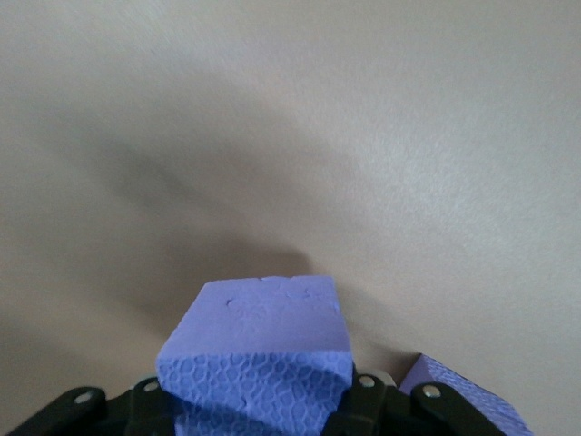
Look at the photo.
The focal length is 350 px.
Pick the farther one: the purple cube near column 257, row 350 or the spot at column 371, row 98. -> The spot at column 371, row 98.
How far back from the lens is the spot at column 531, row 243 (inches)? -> 7 inches.
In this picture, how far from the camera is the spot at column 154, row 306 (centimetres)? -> 20 centimetres.
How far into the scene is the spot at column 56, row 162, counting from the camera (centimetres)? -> 19 centimetres.
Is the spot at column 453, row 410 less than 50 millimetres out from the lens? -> No.
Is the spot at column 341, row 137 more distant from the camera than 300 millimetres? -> No.
